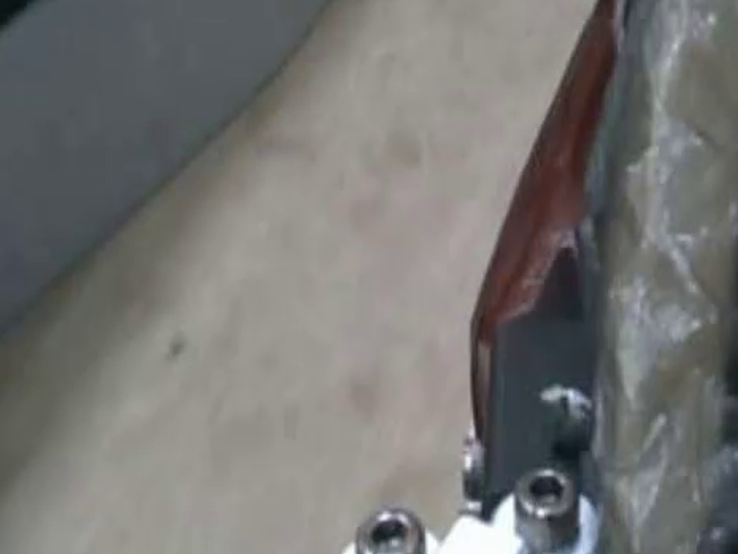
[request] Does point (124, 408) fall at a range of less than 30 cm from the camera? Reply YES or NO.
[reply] NO
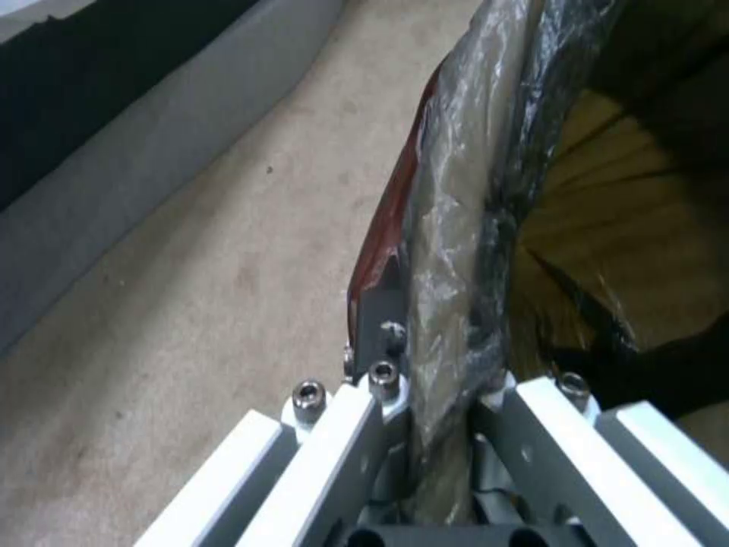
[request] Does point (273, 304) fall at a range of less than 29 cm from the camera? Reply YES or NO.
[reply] NO
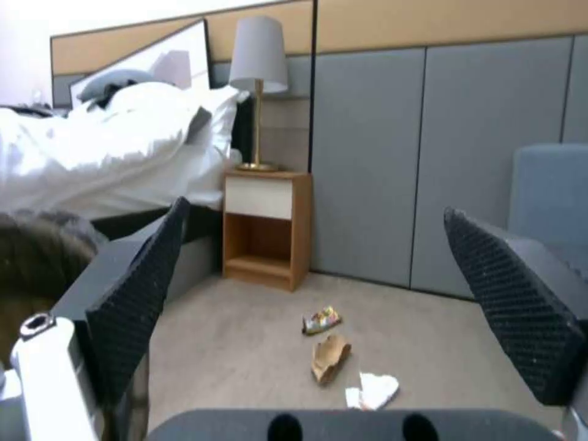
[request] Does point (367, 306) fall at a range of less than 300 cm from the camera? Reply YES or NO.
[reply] YES
